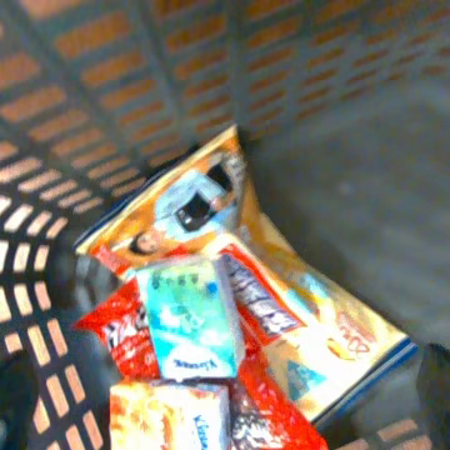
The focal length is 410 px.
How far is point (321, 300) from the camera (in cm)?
27.9
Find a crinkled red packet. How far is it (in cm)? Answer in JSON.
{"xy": [114, 320], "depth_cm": 29.3}
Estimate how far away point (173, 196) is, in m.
0.257
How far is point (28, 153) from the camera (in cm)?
20.0
